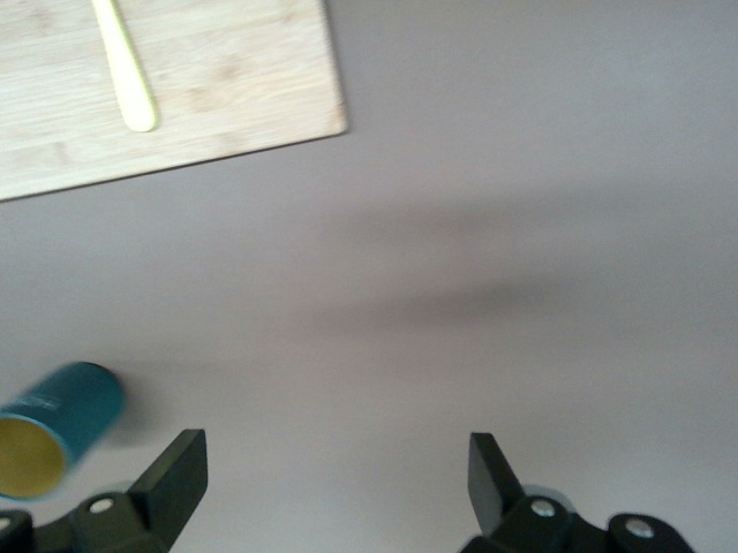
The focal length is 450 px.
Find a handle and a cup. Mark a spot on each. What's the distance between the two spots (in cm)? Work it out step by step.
Handle: at (129, 80), depth ~ 35.4 cm
Cup: at (58, 419), depth ~ 35.8 cm
Gap in the image plane ~ 28.1 cm
Depth gap = 35.8 - 35.4 = 0.4 cm
Straight-line distance = sqrt(gap in the image plane**2 + depth gap**2) = sqrt(28.1**2 + 0.4**2) = 28.1 cm
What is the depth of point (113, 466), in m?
0.462
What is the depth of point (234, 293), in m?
0.419
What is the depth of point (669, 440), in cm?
49.1
